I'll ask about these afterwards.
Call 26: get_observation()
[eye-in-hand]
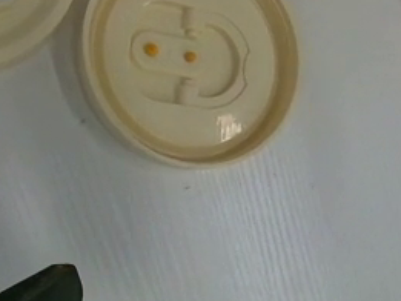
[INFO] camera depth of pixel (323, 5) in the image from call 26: 35 centimetres.
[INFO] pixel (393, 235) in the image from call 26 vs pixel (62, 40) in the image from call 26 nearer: Pixel (62, 40) in the image from call 26.
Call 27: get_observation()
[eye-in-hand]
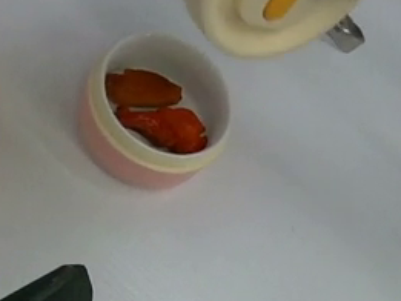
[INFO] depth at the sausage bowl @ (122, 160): 44 centimetres.
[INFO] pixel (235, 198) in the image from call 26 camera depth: 32 centimetres.
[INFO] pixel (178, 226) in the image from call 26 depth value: 31 centimetres.
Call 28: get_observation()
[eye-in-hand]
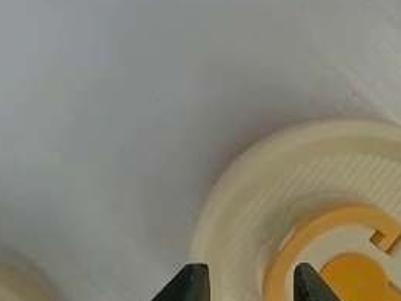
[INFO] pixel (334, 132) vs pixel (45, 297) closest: Pixel (334, 132).
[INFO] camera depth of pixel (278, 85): 26 centimetres.
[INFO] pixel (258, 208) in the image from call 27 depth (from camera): 52 centimetres.
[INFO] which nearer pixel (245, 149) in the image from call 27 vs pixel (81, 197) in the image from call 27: Pixel (81, 197) in the image from call 27.
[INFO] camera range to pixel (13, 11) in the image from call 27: 50 centimetres.
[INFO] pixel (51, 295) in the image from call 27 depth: 12 centimetres.
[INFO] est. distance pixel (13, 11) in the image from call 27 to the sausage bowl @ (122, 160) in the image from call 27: 16 centimetres.
